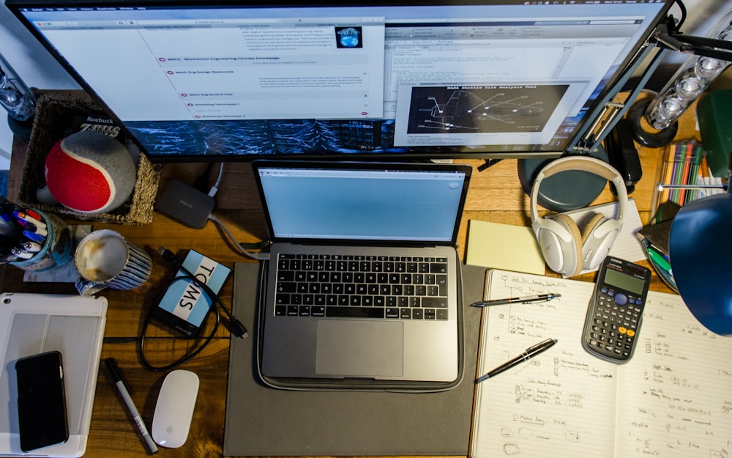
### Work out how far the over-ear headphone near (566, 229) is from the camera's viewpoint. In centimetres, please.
88.9cm

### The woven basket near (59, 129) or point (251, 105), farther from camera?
the woven basket near (59, 129)

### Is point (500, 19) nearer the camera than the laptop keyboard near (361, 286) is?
yes

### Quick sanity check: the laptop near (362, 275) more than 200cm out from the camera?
no

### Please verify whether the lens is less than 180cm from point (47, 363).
yes

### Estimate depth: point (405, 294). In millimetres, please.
897mm

